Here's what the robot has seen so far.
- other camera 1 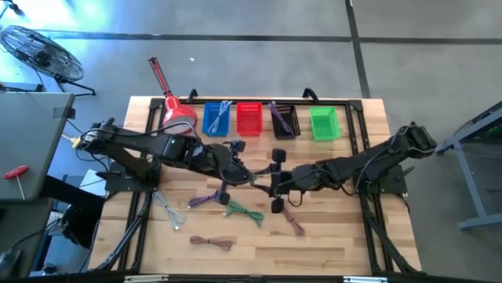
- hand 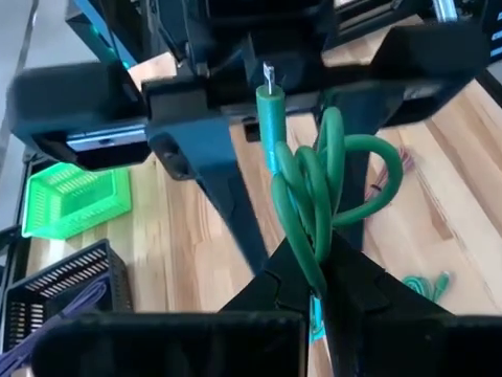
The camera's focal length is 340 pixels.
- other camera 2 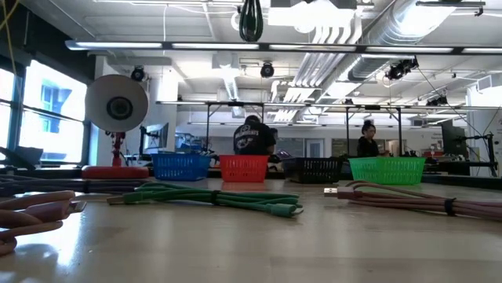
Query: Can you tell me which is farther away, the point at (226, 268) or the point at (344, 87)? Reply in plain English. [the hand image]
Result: The point at (226, 268) is the more distant one.
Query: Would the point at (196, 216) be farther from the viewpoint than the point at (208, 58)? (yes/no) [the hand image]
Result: Yes.
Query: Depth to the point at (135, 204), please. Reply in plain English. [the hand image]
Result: That's 54.9 cm.
